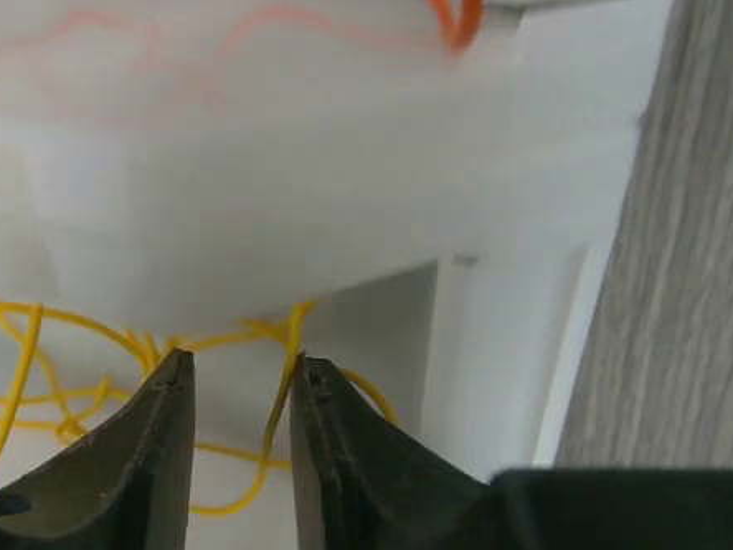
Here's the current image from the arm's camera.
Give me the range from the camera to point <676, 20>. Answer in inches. 4.4 in.
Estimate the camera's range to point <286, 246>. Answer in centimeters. 7.5 cm.
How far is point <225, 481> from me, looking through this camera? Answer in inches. 7.1 in.
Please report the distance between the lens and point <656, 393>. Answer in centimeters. 14.6 cm.
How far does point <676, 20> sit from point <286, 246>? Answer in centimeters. 7.3 cm.
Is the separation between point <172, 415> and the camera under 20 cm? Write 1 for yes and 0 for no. 1
